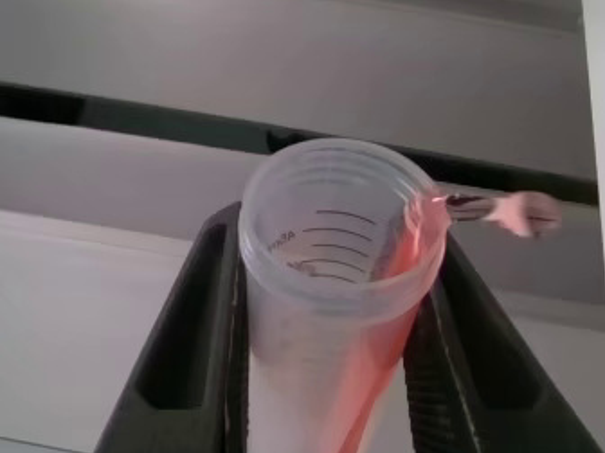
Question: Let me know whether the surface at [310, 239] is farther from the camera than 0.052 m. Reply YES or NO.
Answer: YES

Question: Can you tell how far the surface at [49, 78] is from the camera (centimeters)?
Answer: 153.5 cm

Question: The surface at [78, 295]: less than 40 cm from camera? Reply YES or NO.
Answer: NO

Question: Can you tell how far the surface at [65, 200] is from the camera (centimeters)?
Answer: 116.6 cm

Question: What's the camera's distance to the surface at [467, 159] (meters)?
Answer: 1.559 m

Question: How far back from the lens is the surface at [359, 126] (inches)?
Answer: 61.5 in

